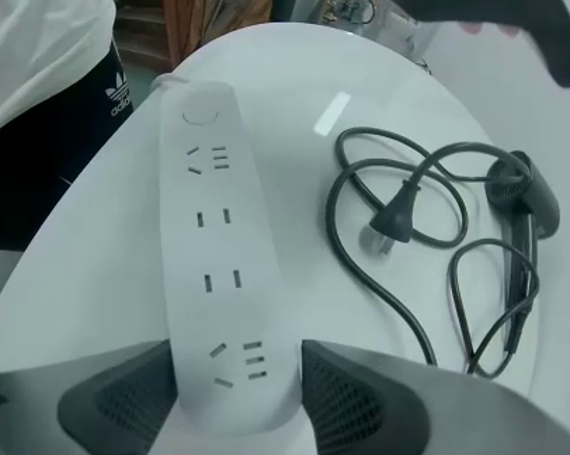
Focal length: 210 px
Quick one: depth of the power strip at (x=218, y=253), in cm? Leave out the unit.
9.9
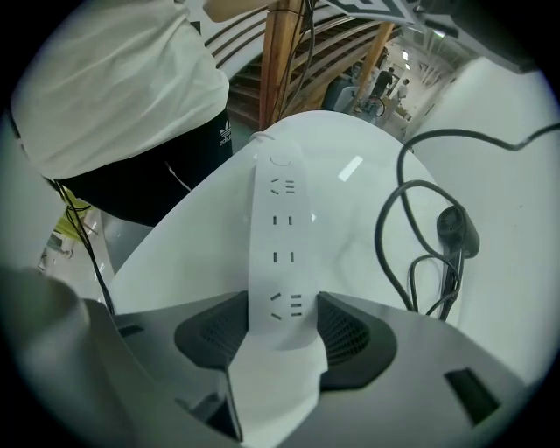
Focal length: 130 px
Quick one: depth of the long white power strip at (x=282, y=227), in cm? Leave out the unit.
11.1
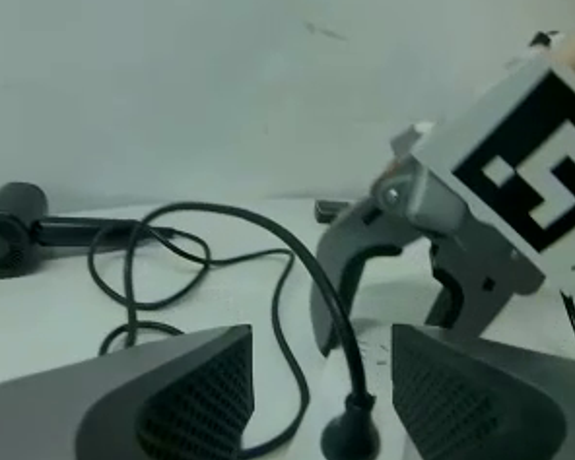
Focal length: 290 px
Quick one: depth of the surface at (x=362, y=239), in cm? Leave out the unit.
15.8
